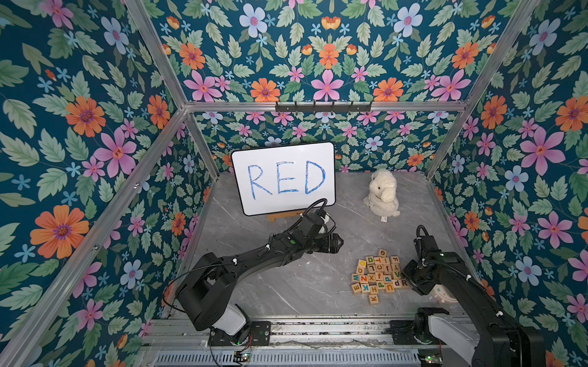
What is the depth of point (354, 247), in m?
0.960
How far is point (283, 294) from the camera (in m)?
0.839
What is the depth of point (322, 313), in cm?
80.0
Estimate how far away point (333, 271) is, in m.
0.893
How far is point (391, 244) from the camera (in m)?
0.971
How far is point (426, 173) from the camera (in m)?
1.256
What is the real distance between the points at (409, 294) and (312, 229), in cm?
48.0
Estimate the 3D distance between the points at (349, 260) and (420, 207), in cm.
46.2
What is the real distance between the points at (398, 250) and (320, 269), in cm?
34.0
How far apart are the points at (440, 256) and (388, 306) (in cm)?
32.4
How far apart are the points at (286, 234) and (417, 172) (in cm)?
93.5
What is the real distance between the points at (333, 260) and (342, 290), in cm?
12.3
